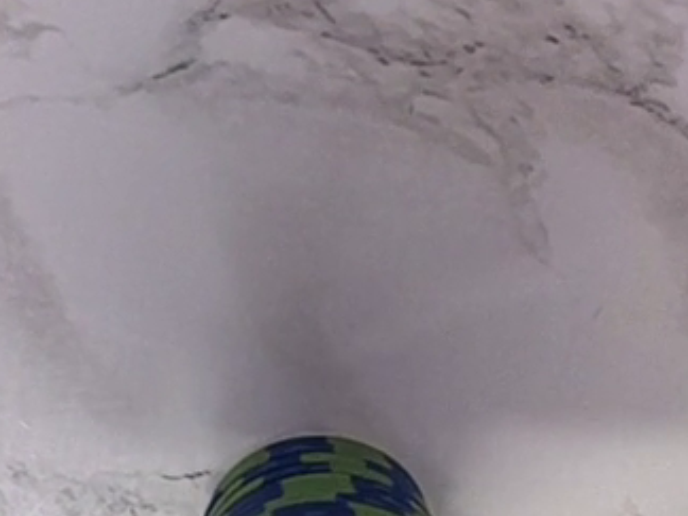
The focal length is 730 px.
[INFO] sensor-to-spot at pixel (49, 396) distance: 117 millimeters
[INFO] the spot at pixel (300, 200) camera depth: 114 millimeters
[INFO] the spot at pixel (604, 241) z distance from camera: 119 millimeters
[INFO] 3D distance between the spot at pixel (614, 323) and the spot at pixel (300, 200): 58 millimeters
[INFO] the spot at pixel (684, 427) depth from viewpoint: 126 millimeters
